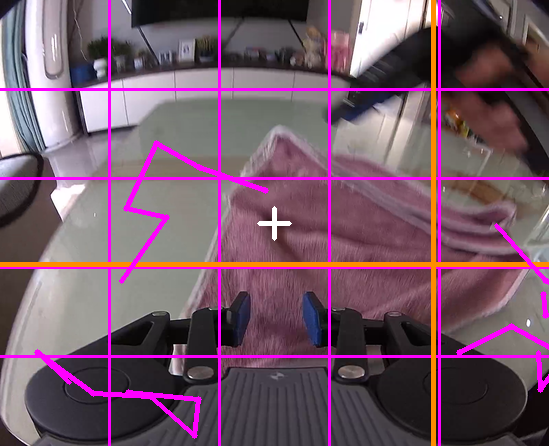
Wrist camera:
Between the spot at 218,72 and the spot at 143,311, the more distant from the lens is the spot at 218,72.
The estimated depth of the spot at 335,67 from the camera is 149.9 cm.
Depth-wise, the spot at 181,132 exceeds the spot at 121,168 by 8.5 cm.
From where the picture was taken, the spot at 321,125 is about 45.1 cm away.
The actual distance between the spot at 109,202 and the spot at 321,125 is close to 38.3 cm.
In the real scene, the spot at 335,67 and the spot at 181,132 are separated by 161.7 cm, point to point.
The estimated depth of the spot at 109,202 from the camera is 24.6 cm.
